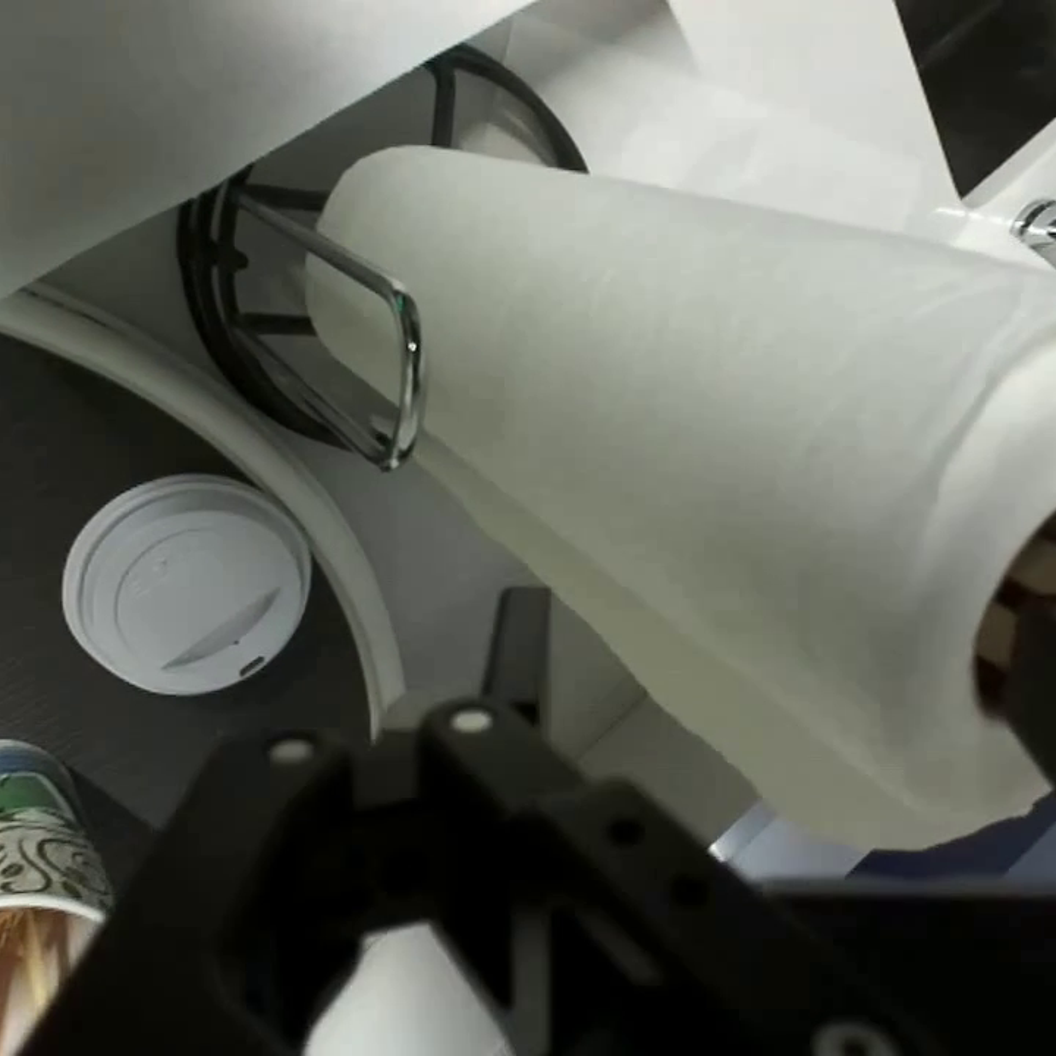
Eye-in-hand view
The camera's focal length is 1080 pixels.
Does hugging the left side of the frame give more or less clearance from the paper towel roll than hugging the right side? -> more
If the photo were rotated 180 degrees, which side of the paper towel roll would the loose white lid be on, left or right? -> right
Is it true that the paper towel roll is closer to the camera than the loose white lid? -> yes
Would a stick that only spans the distance from the camera to the paper towel roll be long enough to touch the loose white lid from the camera? -> no
Would shoving the loose white lid rightward bring it closer to the middle of the picture? -> yes
